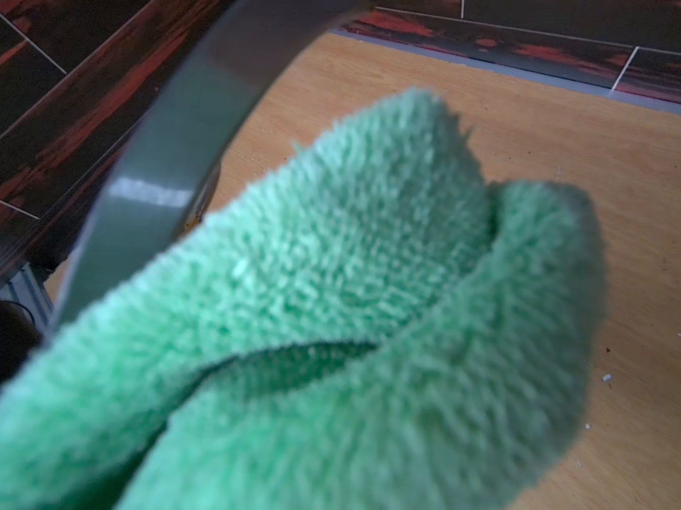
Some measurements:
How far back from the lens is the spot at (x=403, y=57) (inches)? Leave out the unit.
19.9
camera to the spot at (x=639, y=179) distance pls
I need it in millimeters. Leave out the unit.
318
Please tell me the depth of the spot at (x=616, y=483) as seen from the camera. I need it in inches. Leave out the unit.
9.1
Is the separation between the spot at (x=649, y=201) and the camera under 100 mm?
no
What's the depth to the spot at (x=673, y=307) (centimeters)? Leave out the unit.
26.5
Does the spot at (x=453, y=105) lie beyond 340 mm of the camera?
yes
